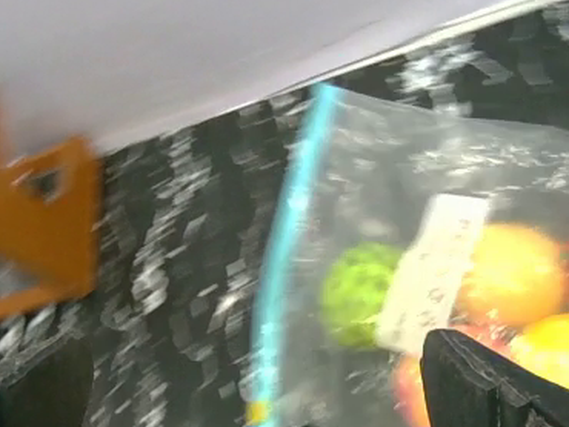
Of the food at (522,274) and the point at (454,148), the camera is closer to the food at (522,274).
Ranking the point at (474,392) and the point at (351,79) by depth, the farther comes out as the point at (351,79).
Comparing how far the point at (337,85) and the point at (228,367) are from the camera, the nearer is the point at (228,367).
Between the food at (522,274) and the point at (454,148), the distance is 5.8 inches.
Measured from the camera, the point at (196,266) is 22.0 inches away.
